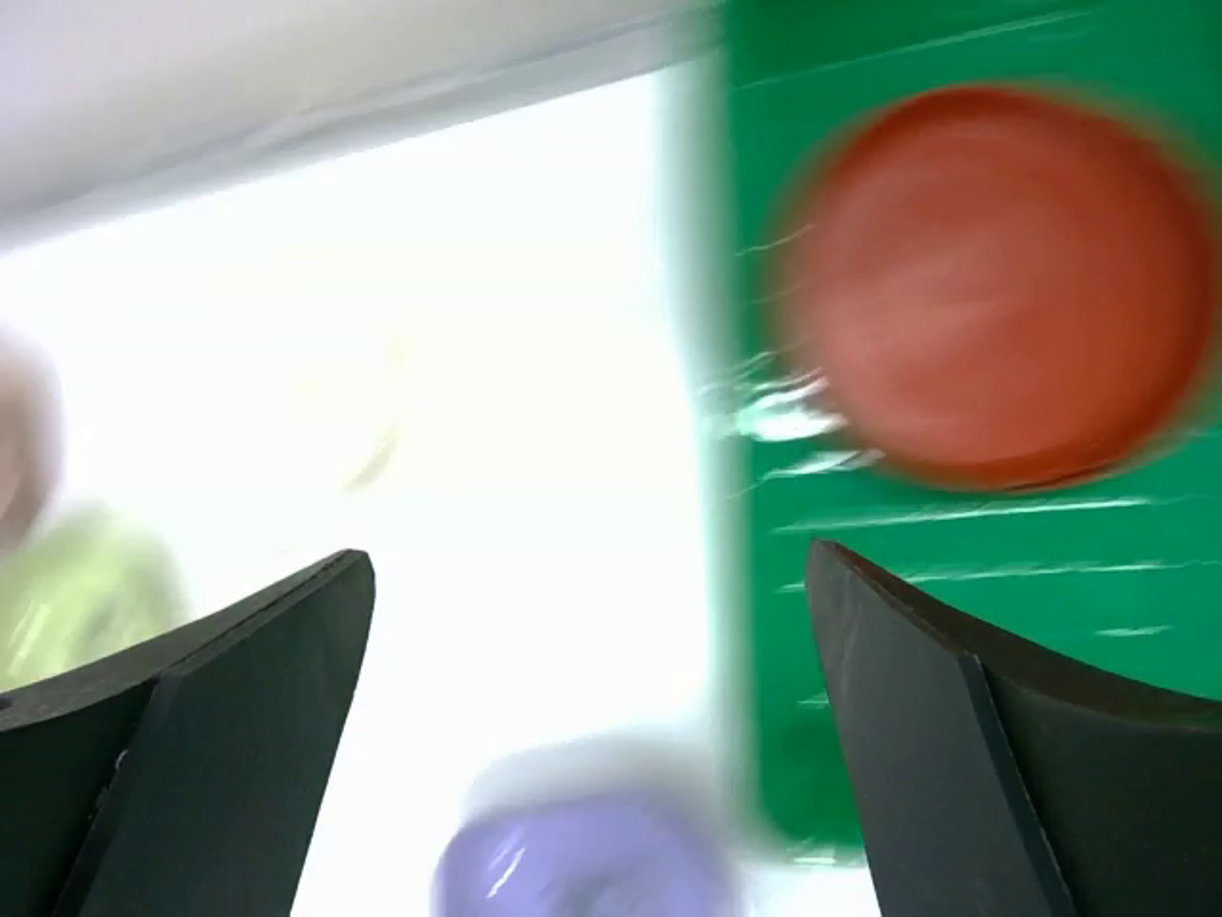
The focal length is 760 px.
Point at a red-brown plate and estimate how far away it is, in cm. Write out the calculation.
Pixel: (1003, 287)
Opposite edges: (987, 490), (1013, 88)
Apparent span = √((1013 - 987)² + (490 - 88)²) = 403 px
Real span ≈ 18.3 cm
Distance from the camera = focal length × real span / apparent span = 760 × 18.3 / 403 = 34.5 cm
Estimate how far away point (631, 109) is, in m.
0.399
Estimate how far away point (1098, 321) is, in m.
0.320
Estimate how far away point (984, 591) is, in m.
0.328
